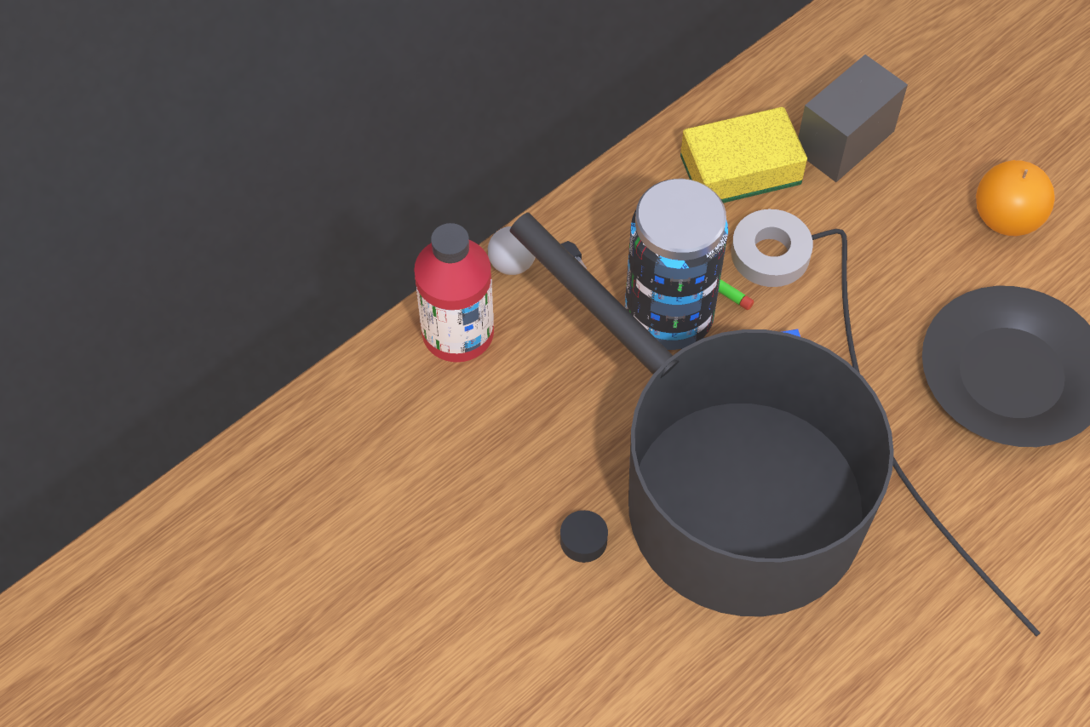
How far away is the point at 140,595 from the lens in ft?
4.420

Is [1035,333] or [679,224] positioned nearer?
[679,224]

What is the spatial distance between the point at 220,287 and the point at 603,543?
64.3 centimetres

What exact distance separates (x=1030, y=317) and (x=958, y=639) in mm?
307

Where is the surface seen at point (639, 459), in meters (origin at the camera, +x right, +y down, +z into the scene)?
(0.077, 0.079, 1.386)

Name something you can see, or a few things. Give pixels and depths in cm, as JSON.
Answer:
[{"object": "plate", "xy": [1011, 365], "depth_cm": 144.9}, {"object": "ball", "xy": [508, 253], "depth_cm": 146.6}]

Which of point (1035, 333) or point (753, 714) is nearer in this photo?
point (753, 714)

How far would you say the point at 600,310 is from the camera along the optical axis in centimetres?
133.6

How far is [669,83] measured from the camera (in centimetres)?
222.4

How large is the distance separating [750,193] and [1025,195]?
0.241m

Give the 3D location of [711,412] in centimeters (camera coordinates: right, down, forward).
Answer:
(14.1, 4.1, 142.6)

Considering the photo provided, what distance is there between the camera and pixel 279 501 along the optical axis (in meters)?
1.389

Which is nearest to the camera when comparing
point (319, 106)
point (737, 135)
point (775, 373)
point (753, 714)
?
point (753, 714)

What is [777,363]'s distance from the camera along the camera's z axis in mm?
1370

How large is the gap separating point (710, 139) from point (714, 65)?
78.3 cm

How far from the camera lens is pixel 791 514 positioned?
4.522ft

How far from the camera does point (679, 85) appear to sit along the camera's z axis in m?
2.247

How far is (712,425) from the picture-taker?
142.0 cm
